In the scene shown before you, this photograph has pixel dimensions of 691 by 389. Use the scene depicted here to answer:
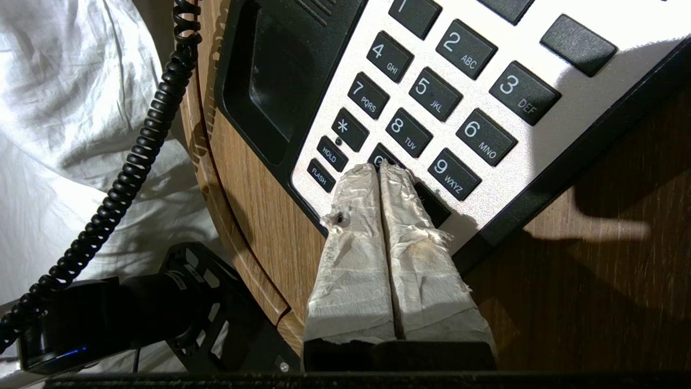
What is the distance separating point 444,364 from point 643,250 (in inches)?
3.87

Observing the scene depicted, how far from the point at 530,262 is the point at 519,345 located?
38 mm

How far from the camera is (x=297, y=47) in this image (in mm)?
144

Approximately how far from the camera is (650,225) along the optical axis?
4.43 inches

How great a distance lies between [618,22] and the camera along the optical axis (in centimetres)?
7.3

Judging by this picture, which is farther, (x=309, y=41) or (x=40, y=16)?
(x=40, y=16)

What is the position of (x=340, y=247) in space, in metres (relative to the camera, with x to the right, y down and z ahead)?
(-0.001, 0.013, 0.087)

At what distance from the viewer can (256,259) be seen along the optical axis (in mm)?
246

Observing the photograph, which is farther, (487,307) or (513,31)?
(487,307)

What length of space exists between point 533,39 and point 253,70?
0.446 feet

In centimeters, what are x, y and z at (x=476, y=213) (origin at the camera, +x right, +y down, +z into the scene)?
(4.0, 0.5, 10.7)

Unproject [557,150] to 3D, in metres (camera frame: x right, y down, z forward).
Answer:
(0.054, -0.012, 0.088)

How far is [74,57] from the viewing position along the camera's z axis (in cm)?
32.6

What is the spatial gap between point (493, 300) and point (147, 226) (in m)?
0.498

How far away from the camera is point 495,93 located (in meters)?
0.093

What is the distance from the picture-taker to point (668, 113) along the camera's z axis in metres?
0.104

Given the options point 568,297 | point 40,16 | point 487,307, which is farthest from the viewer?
point 40,16

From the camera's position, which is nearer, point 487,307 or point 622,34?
point 622,34

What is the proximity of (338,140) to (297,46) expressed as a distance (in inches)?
1.74

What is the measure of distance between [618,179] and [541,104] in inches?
2.12

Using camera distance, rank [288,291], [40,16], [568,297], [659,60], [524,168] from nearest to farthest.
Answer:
[659,60] → [524,168] → [568,297] → [288,291] → [40,16]

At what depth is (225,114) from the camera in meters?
0.186

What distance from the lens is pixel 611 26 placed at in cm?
7.4
